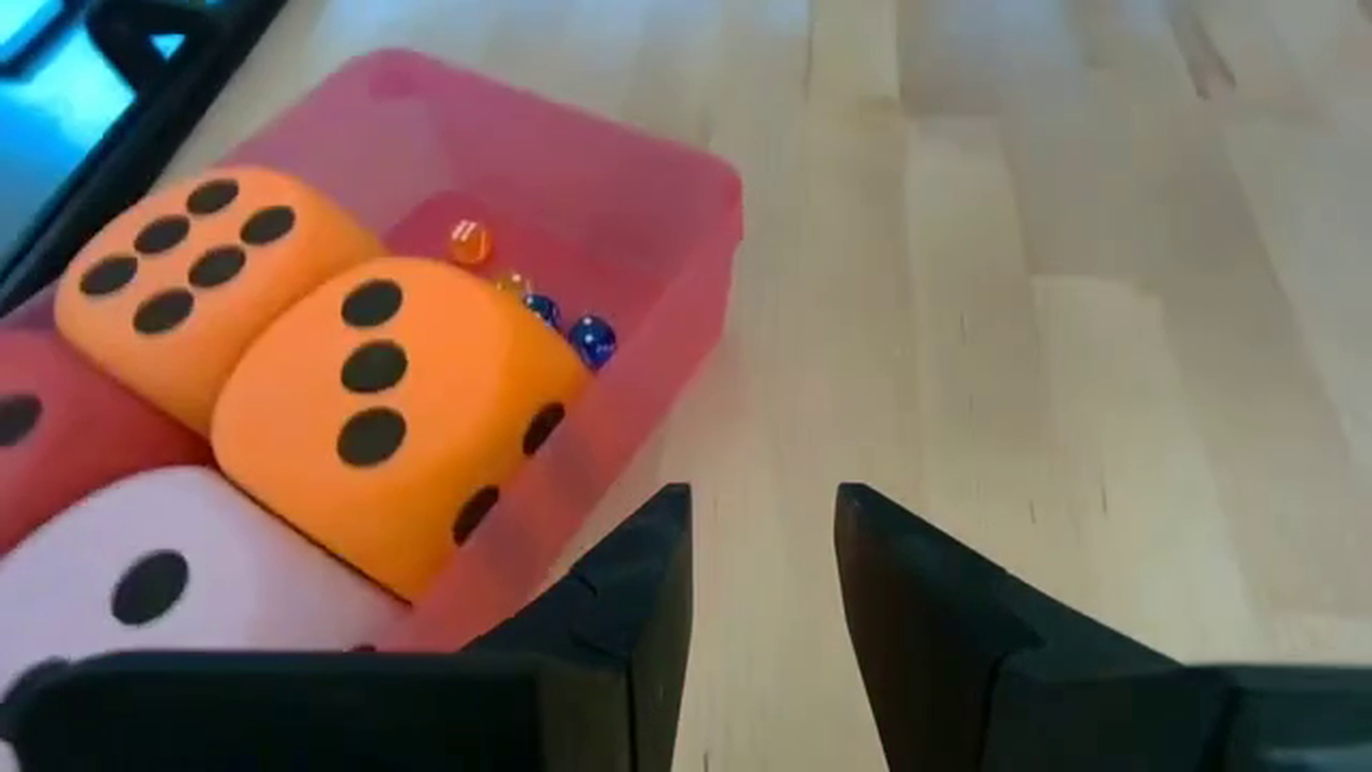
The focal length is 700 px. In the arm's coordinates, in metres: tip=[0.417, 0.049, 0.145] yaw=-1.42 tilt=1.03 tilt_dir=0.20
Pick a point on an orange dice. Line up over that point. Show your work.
Orange dice: at (185, 271)
Going straight down, the gripper lands at: (760, 717)
Gap right in the picture ≈ -0.164 m
Gap up in the picture ≈ 0.103 m
Picture right, in the arm's axes = (cos(yaw), sin(yaw)) = (cos(-1.42), sin(-1.42)) = (0.150, -0.989)
Picture up, in the arm's axes = (-sin(yaw), cos(yaw)) = (0.989, 0.150)
Move = gap right × picture right + gap up × picture up = -0.164 × (0.150, -0.989) + 0.103 × (0.989, 0.150) = (0.077, 0.178) m
Goal = tip + move = (0.417, 0.049) + (0.077, 0.178) = (0.494, 0.227) m
Length of the move = √(0.077² + 0.178²) = 0.194 m
Lined up already (within 0.02 m)? 0.194 ≥ 0.02, so no
